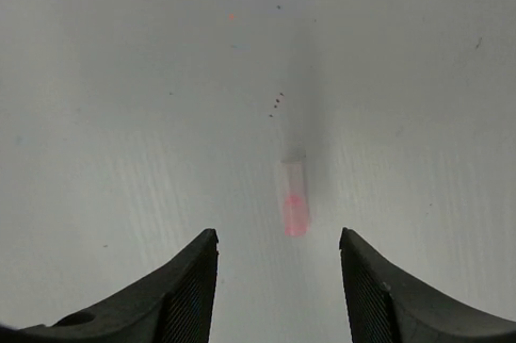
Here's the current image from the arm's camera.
required jaw opening for the pinkish pen cap (mm) = 15
depth at the pinkish pen cap (mm) = 236
the pinkish pen cap len (mm) = 43
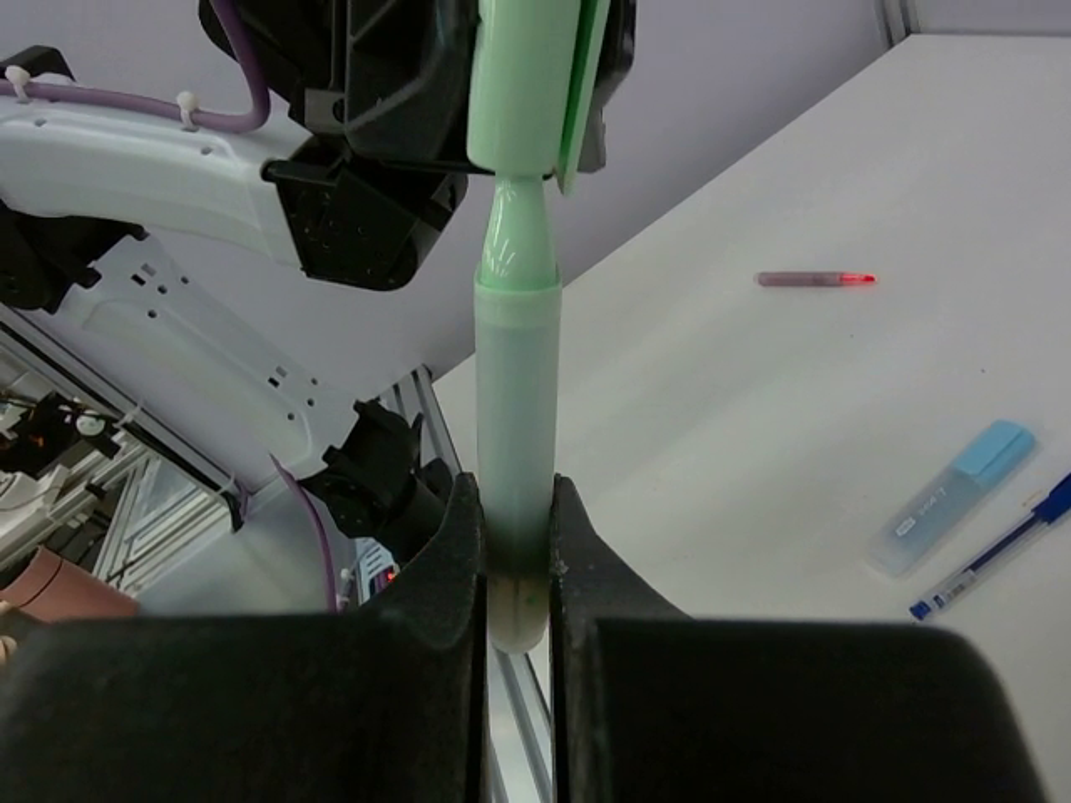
depth at the blue pen (mm) = 339
the light blue cap len (mm) = 43
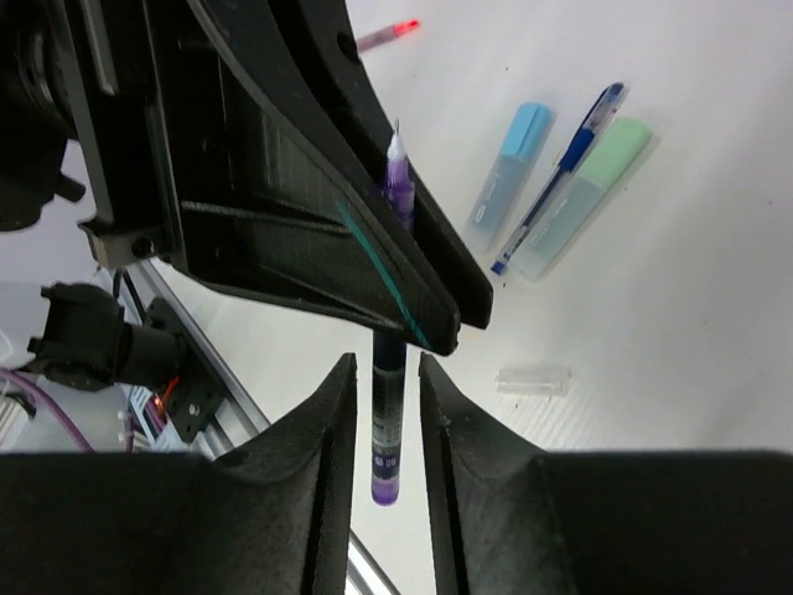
depth at the light blue cap seen at (533, 117) (mm) = 344
the mint green cap seen at (626, 136) len (mm) = 51
